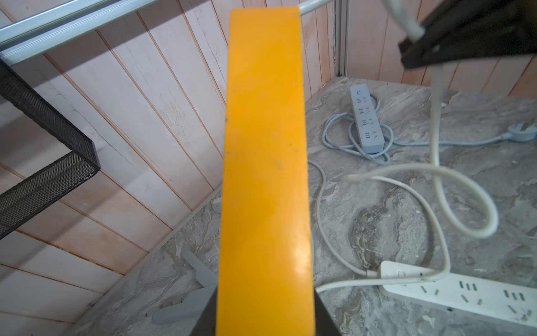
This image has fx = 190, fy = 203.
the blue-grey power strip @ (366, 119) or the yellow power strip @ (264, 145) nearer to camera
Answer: yellow power strip
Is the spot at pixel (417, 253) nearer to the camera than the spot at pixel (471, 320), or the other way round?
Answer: spot at pixel (471, 320)
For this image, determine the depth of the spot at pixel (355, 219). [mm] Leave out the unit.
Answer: 349
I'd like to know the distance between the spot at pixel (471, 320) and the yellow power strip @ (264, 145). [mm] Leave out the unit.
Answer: 362
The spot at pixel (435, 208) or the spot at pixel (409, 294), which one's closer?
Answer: spot at pixel (409, 294)
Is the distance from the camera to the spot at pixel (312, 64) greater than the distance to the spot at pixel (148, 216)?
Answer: yes
